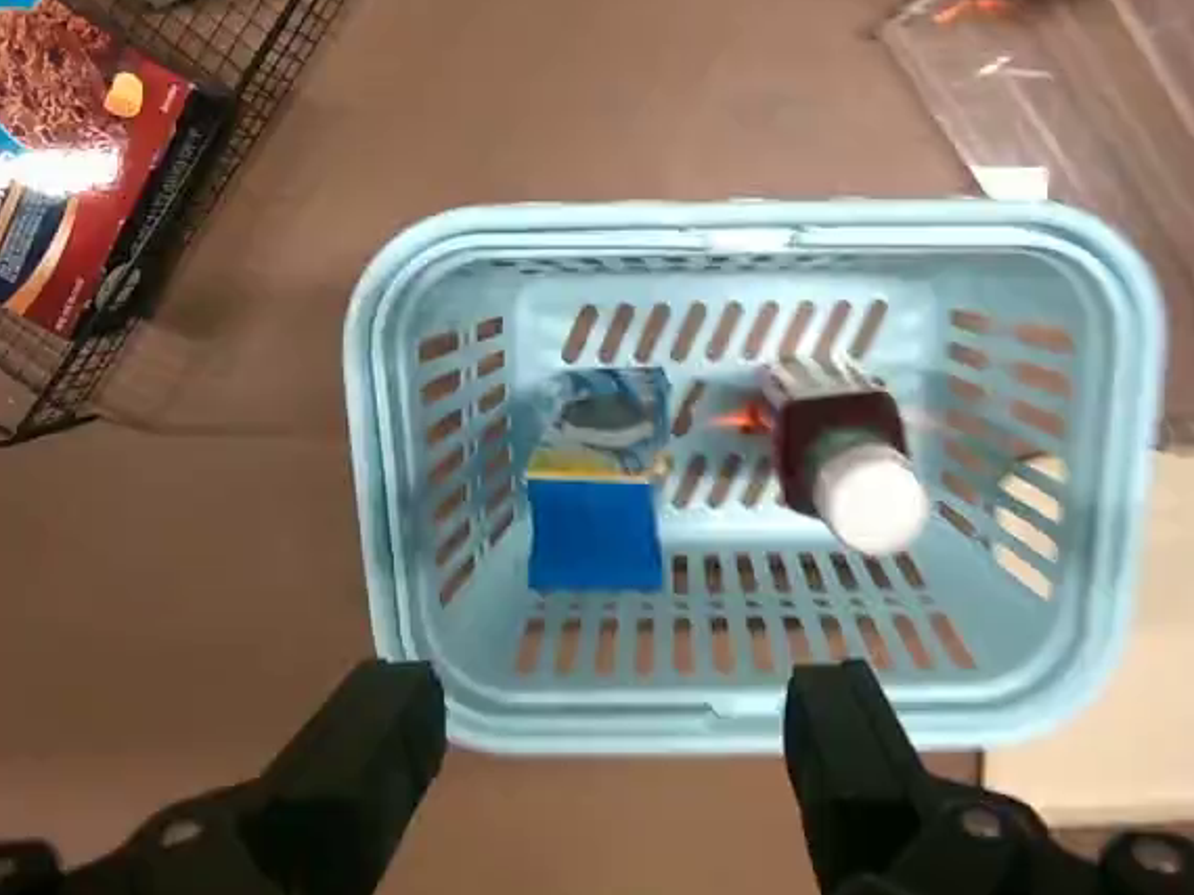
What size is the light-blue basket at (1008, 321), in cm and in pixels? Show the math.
Physical size ≈ 31.9 cm
Edges: (357, 483), (1148, 470)
Size in the image = √((1148 - 357)² + (483 - 470)²) = 791 px
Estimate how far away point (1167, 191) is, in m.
0.472
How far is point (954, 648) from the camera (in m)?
0.397
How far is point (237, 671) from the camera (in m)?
0.545
